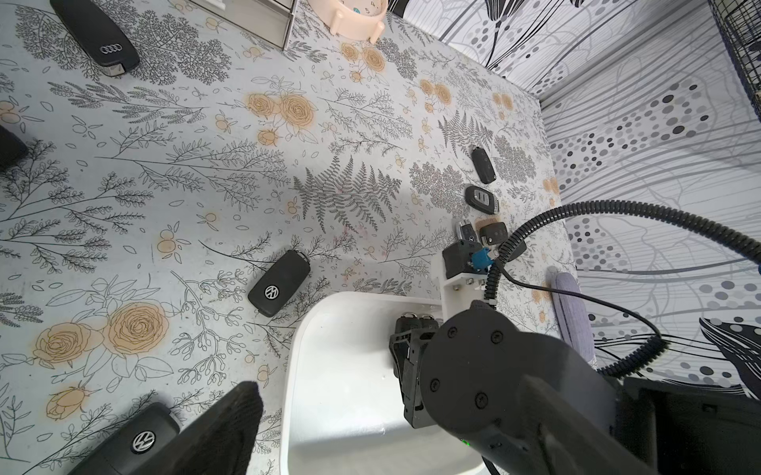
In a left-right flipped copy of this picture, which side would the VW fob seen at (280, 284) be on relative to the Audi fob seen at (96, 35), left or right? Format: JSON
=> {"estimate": "left"}
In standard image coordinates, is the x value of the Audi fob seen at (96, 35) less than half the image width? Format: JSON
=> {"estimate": "yes"}
